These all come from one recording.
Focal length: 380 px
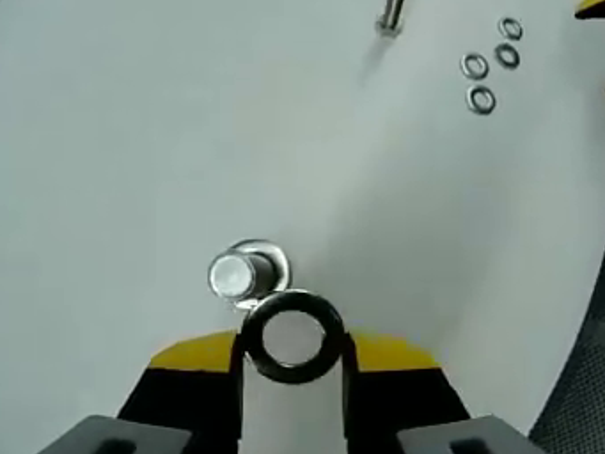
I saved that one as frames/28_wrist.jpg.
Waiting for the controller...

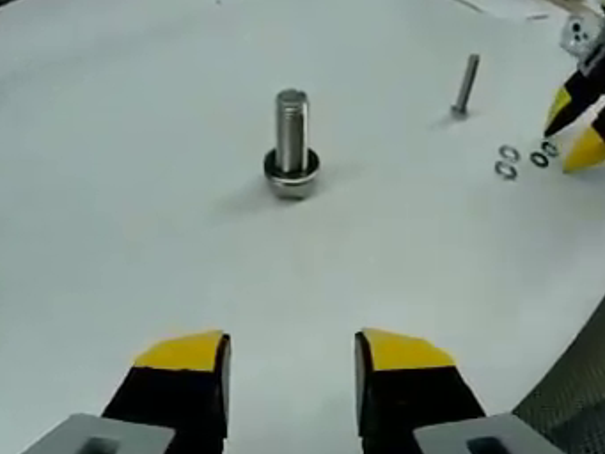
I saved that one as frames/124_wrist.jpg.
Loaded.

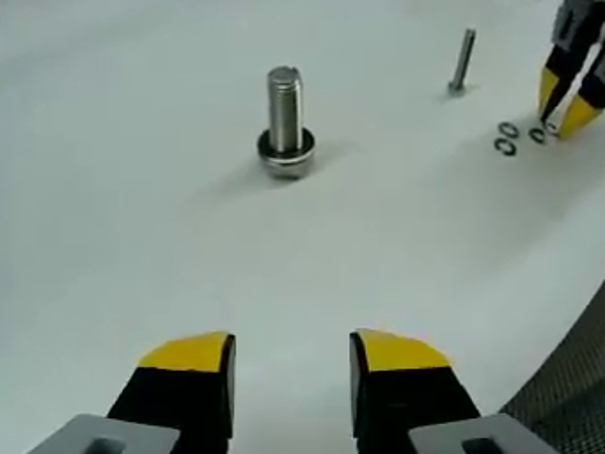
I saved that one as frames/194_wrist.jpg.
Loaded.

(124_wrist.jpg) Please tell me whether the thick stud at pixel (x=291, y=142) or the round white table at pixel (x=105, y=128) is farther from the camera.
round white table

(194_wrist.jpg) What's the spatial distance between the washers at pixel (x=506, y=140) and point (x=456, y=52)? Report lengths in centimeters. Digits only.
14.6

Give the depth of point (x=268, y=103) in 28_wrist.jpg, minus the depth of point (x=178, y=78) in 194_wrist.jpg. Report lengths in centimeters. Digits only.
-9.7

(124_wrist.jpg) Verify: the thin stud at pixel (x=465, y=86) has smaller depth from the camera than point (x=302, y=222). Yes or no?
No

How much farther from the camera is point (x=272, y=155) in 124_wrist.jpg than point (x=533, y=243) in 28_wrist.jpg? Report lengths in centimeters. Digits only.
4.7

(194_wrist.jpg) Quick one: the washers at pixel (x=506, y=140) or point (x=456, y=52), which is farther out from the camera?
point (x=456, y=52)

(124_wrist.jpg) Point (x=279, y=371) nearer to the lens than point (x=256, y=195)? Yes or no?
Yes

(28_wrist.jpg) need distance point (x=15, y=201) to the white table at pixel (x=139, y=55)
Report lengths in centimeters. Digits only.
14.0

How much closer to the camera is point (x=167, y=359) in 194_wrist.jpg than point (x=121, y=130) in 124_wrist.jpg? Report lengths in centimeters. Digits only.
19.7

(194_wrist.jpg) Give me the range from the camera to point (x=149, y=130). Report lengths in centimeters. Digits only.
26.6

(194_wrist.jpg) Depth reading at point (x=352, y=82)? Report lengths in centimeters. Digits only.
30.5

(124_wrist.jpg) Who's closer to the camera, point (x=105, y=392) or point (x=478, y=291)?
point (x=105, y=392)

